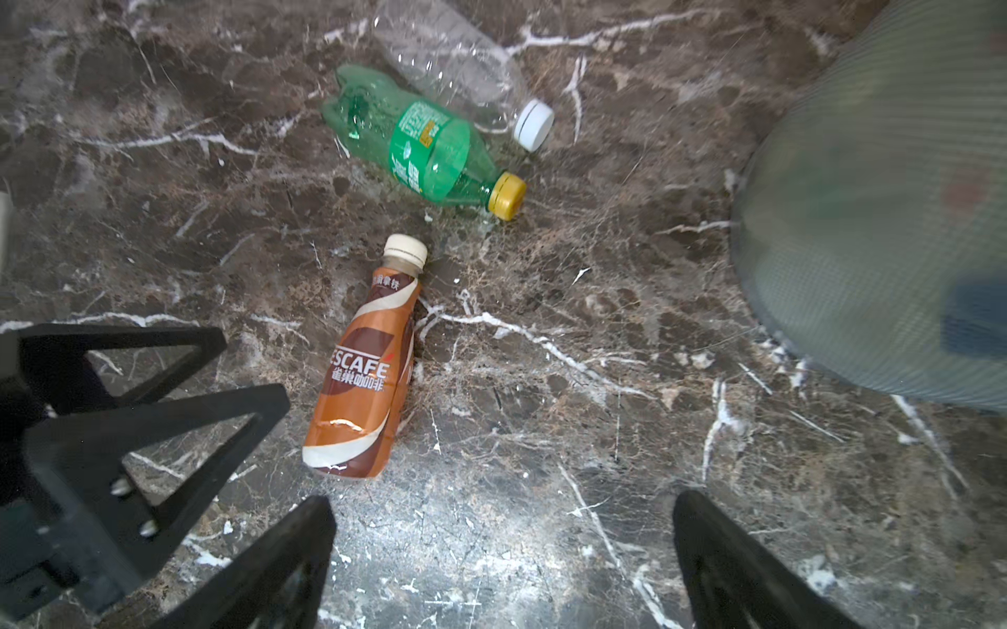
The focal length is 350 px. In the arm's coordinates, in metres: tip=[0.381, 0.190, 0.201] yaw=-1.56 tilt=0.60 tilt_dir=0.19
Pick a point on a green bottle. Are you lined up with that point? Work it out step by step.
Green bottle: pixel (389, 125)
Spot straight below the gripper: (528, 409)
Gap right in the picture ≈ -0.092 m
Gap up in the picture ≈ 0.191 m
Picture right, in the arm's axes = (cos(yaw), sin(yaw)) = (cos(-1.56), sin(-1.56)) = (0.011, -1.000)
Picture up, in the arm's axes = (-sin(yaw), cos(yaw)) = (1.000, 0.011)
Move = gap right × picture right + gap up × picture up = -0.092 × (0.011, -1.000) + 0.191 × (1.000, 0.011) = (0.190, 0.094) m
Target = tip + move = (0.381, 0.190) + (0.190, 0.094) = (0.571, 0.284) m
Distance to move = √(0.190² + 0.094²) = 0.212 m
Lined up (within 0.02 m)? 0.212 ≥ 0.02, so no
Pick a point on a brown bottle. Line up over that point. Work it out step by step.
Brown bottle: pixel (354, 424)
Spot straight below the gripper: (528, 409)
Gap right in the picture ≈ -0.112 m
Gap up in the picture ≈ -0.002 m
Picture right, in the arm's axes = (cos(yaw), sin(yaw)) = (cos(-1.56), sin(-1.56)) = (0.011, -1.000)
Picture up, in the arm's axes = (-sin(yaw), cos(yaw)) = (1.000, 0.011)
Move = gap right × picture right + gap up × picture up = -0.112 × (0.011, -1.000) + (-0.002) × (1.000, 0.011) = (-0.003, 0.112) m
Target = tip + move = (0.381, 0.190) + (-0.003, 0.112) = (0.378, 0.302) m
Distance to move = √((-0.003)² + 0.112²) = 0.112 m
Lined up to begin with (within 0.02 m)? 0.112 ≥ 0.02, so no
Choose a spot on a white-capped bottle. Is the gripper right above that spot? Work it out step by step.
White-capped bottle: pixel (438, 51)
Spot straight below the gripper: (528, 409)
Gap right in the picture ≈ -0.062 m
Gap up in the picture ≈ 0.259 m
Picture right, in the arm's axes = (cos(yaw), sin(yaw)) = (cos(-1.56), sin(-1.56)) = (0.011, -1.000)
Picture up, in the arm's axes = (-sin(yaw), cos(yaw)) = (1.000, 0.011)
Move = gap right × picture right + gap up × picture up = -0.062 × (0.011, -1.000) + 0.259 × (1.000, 0.011) = (0.258, 0.065) m
Target = tip + move = (0.381, 0.190) + (0.258, 0.065) = (0.639, 0.255) m
Distance to move = √(0.258² + 0.065²) = 0.266 m
Lined up (within 0.02 m)? 0.266 ≥ 0.02, so no
